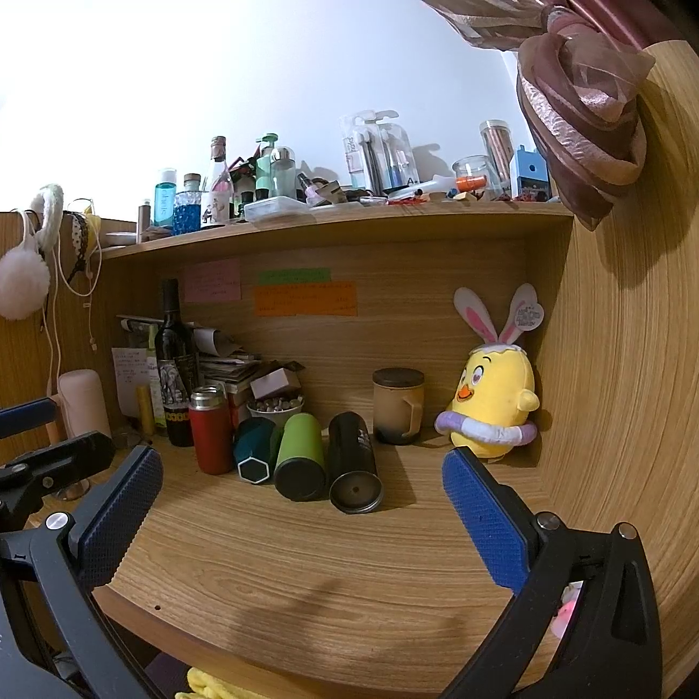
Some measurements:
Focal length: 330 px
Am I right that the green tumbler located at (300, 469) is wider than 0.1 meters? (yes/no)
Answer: no
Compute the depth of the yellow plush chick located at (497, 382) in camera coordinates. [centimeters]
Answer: 40.8 centimeters
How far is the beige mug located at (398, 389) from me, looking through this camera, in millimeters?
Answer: 511 millimeters
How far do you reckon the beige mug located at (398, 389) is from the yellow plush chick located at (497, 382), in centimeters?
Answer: 16.0 centimeters
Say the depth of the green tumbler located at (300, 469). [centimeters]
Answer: 39.1 centimeters
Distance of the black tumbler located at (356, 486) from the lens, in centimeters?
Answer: 36.7 centimeters
